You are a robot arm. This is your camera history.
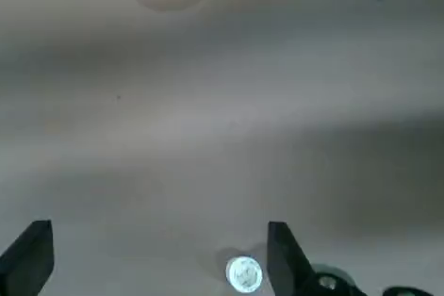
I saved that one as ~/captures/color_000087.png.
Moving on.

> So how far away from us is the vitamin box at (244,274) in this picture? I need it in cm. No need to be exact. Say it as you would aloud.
Thirty-seven centimetres.
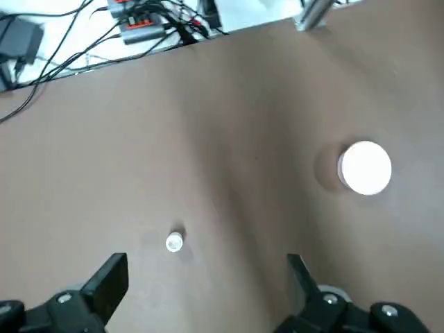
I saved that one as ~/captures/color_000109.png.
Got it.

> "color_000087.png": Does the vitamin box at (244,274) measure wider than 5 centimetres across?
No.
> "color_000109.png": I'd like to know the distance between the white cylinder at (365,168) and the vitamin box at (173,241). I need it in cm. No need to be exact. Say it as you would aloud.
Forty-five centimetres.
